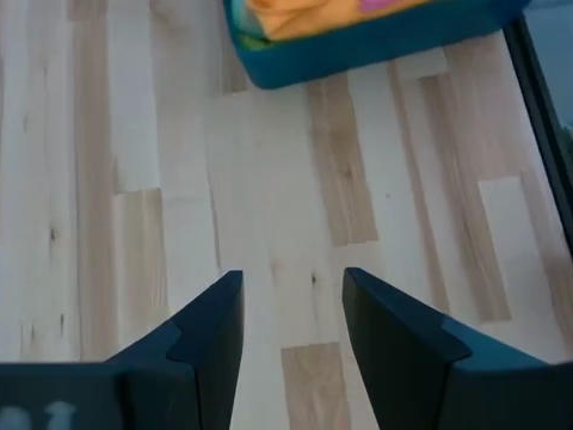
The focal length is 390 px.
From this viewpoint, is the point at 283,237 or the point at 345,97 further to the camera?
the point at 345,97

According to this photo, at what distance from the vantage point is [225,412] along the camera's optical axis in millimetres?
78

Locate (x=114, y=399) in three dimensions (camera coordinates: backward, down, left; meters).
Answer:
(-0.034, 0.017, 0.016)

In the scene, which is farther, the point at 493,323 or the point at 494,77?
the point at 494,77

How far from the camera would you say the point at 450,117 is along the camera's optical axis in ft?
1.127

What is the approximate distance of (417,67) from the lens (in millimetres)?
355

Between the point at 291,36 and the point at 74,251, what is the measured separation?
0.255m

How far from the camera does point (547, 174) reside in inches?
12.98

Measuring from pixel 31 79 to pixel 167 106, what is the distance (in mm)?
148

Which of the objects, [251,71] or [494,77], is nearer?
[251,71]

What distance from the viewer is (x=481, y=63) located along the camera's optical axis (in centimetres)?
35.4

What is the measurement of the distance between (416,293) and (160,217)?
0.219m

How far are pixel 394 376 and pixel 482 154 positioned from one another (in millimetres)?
306

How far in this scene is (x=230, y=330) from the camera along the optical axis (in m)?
0.081

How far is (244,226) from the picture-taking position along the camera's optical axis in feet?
1.069

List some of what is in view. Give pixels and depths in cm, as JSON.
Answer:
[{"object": "tray", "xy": [371, 48], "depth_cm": 33.3}]

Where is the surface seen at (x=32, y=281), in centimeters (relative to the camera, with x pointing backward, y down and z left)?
(-31.9, 5.8, 22.2)

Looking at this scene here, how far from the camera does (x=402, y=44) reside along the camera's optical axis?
33.9 centimetres
